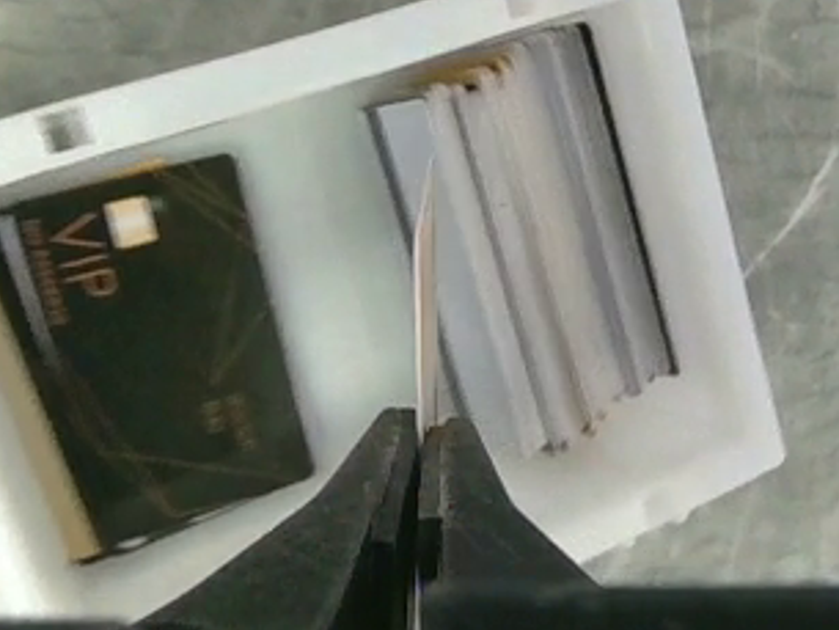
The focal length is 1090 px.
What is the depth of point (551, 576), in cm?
8.8
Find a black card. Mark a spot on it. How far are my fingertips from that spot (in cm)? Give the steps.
Where the fingertips would meet: pixel (446, 425), depth ~ 14.9 cm
Black card: pixel (127, 281), depth ~ 25.8 cm
Ahead = object depth - fingertip depth = 25.8 - 14.9 = 10.9 cm
Right of the fingertips ~ -7.8 cm
Down from the fingertips ~ -2.2 cm
Distance = sqrt(ahead**2 + right**2 + down**2) = sqrt(10.9**2 + (-7.8)**2 + (-2.2)**2) = 13.6 cm
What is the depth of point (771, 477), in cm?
34.6
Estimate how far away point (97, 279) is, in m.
0.255
